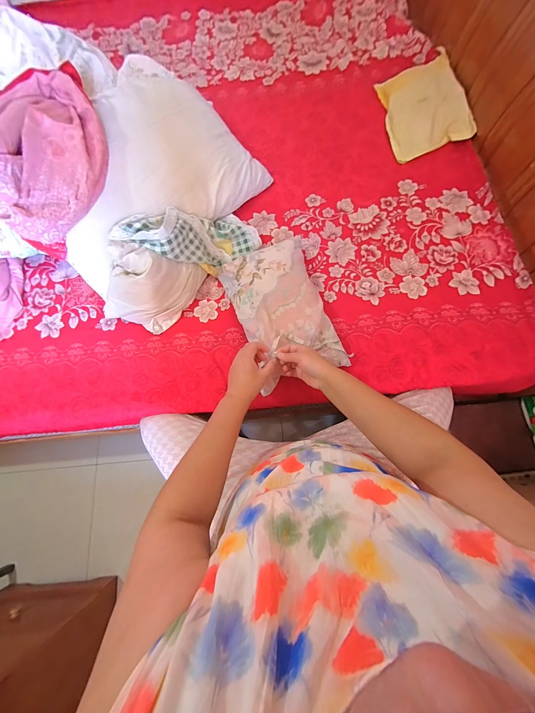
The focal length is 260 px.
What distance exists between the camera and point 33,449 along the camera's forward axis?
1079mm

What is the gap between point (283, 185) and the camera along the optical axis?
85.6 cm

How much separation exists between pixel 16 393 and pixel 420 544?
915 millimetres

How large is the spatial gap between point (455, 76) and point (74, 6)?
148.8 centimetres

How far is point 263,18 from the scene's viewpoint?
1070mm

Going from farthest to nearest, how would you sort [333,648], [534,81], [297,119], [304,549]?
[297,119] > [534,81] > [304,549] > [333,648]

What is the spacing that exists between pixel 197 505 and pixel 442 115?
4.117 ft

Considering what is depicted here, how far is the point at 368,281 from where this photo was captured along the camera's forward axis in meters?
0.75

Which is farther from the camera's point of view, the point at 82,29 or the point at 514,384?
the point at 82,29

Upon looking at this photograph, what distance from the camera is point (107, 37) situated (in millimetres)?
1072

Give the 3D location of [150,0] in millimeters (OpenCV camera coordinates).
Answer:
(-490, -1492, 1104)

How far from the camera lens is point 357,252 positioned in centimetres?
77.5

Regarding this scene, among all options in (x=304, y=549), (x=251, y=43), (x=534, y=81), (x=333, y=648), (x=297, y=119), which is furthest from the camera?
(x=251, y=43)

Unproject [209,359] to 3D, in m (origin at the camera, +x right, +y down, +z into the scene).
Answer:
(-0.155, 0.009, 0.702)

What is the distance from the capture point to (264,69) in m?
1.01

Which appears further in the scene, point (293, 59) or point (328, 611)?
point (293, 59)

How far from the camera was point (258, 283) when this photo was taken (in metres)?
0.67

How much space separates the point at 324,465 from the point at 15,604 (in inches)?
45.82

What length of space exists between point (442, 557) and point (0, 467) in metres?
1.60

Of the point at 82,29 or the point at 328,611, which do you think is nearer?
the point at 328,611

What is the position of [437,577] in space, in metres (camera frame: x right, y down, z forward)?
(0.127, 0.164, 0.196)

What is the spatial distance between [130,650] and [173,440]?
17.07 inches

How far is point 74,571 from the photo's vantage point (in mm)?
1001
